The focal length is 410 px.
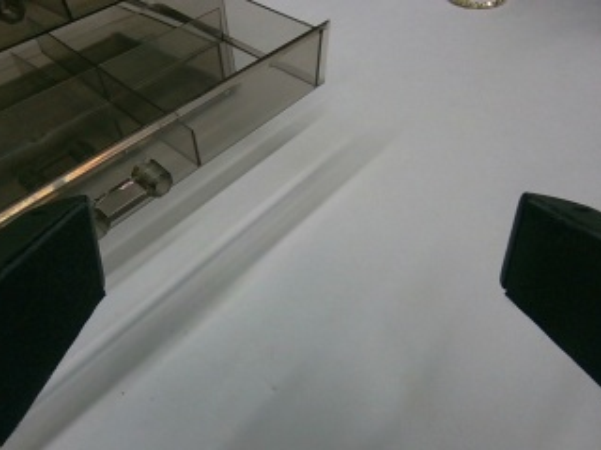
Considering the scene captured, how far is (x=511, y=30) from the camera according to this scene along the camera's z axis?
0.980 feet

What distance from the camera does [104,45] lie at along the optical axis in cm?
18.1

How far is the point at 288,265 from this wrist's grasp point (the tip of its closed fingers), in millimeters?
60

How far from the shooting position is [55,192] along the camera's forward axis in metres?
0.10

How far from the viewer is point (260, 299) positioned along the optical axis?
0.16m

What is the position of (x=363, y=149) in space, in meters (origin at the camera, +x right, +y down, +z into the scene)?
(0.033, -0.040, 0.218)

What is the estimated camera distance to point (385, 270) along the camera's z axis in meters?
0.17

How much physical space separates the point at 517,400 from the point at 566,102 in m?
0.18

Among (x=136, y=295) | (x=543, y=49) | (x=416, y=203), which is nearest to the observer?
(x=136, y=295)

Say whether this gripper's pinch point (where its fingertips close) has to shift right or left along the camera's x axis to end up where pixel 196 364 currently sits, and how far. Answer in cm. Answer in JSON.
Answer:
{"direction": "left", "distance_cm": 3.9}

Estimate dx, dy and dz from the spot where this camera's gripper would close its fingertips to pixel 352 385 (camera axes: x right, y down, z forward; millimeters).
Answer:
(15, 52, 26)

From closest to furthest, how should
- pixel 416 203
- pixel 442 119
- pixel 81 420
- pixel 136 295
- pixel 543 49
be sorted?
pixel 81 420
pixel 136 295
pixel 416 203
pixel 442 119
pixel 543 49

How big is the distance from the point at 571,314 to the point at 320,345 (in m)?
0.09

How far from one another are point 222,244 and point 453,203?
0.11 meters

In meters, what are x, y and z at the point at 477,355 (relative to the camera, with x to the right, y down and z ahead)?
(0.061, 0.045, 0.144)

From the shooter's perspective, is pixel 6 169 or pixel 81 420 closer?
pixel 81 420

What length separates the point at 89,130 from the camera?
188 millimetres

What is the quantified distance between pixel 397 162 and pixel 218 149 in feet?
0.31

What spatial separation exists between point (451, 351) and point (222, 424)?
8.2cm

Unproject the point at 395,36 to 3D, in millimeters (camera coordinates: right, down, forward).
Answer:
(68, -137, 301)

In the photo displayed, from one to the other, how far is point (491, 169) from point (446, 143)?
2.7cm

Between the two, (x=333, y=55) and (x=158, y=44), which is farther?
(x=333, y=55)

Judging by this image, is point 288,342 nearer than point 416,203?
Yes

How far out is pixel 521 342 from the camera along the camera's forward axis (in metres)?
0.15

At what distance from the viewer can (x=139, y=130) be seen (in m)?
0.13

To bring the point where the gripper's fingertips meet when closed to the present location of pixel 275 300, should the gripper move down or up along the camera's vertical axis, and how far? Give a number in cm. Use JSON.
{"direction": "down", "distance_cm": 2.8}

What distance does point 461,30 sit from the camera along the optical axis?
11.89 inches
